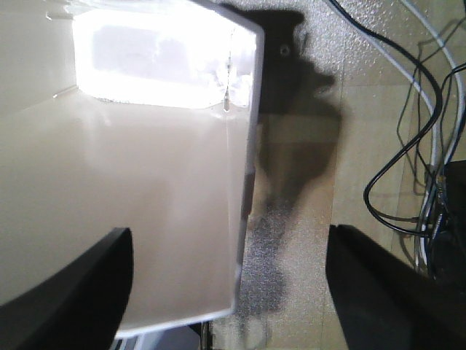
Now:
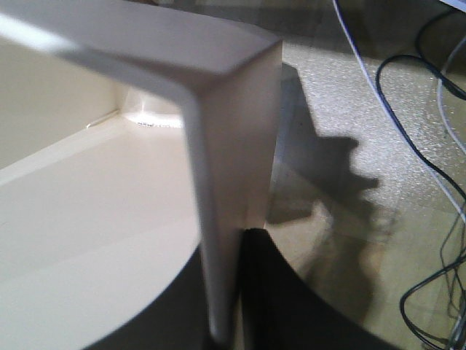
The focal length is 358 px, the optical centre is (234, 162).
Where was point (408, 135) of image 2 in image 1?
[339, 4]
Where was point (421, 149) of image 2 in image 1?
[357, 16]
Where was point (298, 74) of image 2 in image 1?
out of view
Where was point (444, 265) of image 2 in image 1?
[403, 144]
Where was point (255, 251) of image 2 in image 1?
on the gripper
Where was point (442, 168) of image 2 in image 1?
[384, 32]
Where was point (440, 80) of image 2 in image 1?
out of view
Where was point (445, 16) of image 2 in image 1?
out of view
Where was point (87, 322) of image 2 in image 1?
out of view
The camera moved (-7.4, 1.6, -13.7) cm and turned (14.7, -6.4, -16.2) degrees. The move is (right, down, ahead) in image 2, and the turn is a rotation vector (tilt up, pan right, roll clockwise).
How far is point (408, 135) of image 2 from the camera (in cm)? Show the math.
Match in image 1: (339, 4)
Lens distortion: small
Corrected for the turn = (339, 4) rotated by (-14.7, 6.4, 16.2) degrees = (402, 138)
Parallax in x = 402 − 408 = -6 px, too small to triangulate
Estimated depth ≈ 72.3 cm
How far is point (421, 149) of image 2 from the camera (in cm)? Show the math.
Match in image 1: (357, 16)
Lens distortion: small
Corrected for the turn = (357, 16) rotated by (-14.7, 6.4, 16.2) degrees = (418, 154)
Parallax in y = 154 − 149 = 5 px, too small to triangulate
Estimated depth ≈ 72.0 cm
